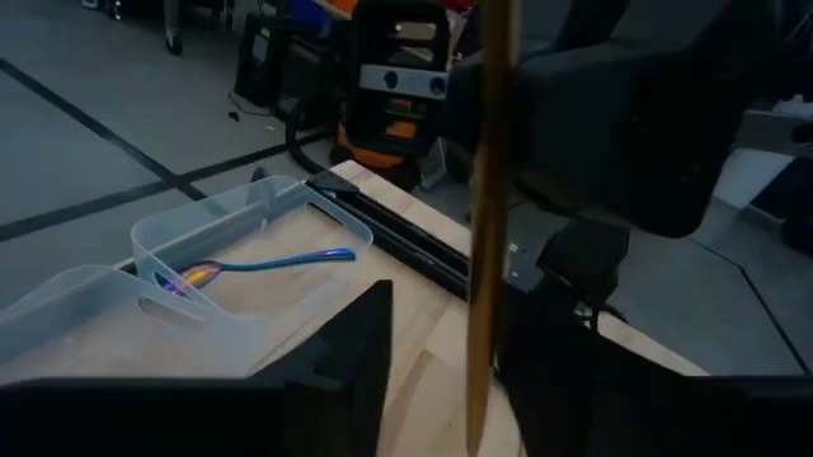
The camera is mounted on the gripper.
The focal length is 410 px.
How far laterally do the gripper fingers have to travel to be aligned with the rainbow spoon, in m? Reply in plain English.
The side offset from the fingertips to the rainbow spoon works out to 0.212 metres left.
The rainbow spoon: how far in front of the fingers, along the direction the hand points, in m? Reply in plain English.
Measured along the approach axis, the fingertips are short of the rainbow spoon by 0.257 metres.
